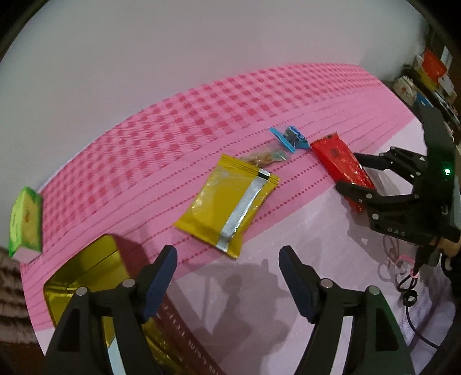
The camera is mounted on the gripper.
Based on the image, is the yellow packet at <236, 189> less than 1 inch across? Return a boolean. Answer: false
which direction does the yellow packet at <236, 189> need to be dragged to reach the red wrapper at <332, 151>, right or left? Answer: right
With respect to the red wrapper at <332, 151>, what is the relative position of the light-and-dark blue packet at <292, 140> along the camera's left/right, up/down and forward/back axes? Report lengths in inches. Answer: left: 2.2 inches, up: 0.5 inches and forward: 0.2 inches
